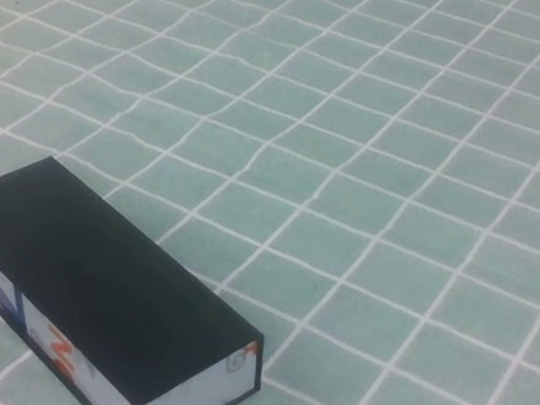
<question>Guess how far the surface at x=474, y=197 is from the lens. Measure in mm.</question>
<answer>586</answer>
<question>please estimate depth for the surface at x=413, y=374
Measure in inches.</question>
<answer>18.3</answer>
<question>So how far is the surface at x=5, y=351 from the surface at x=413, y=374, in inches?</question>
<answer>8.0</answer>
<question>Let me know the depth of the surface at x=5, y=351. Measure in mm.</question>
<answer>462</answer>
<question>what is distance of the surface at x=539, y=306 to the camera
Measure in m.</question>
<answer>0.510</answer>
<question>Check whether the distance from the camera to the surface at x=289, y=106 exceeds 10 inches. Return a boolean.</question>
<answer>true</answer>
